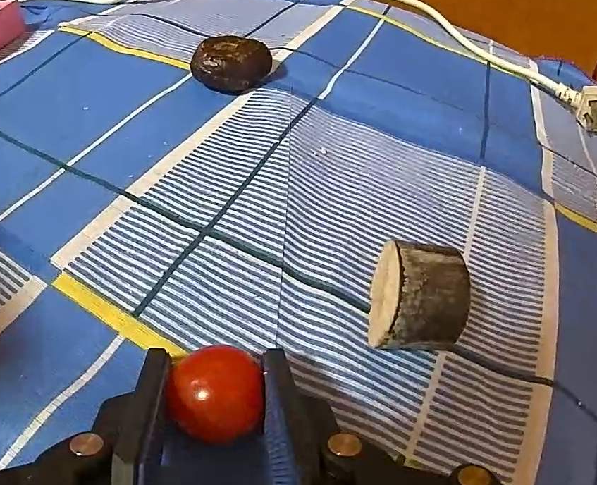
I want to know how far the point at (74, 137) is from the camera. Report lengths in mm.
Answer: 187
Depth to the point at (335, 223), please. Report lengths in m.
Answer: 0.169
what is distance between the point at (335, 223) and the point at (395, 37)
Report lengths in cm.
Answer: 21.1
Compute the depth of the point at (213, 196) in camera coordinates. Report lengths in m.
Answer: 0.170
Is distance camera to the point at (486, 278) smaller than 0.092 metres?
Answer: no
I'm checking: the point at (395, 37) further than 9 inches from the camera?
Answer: yes
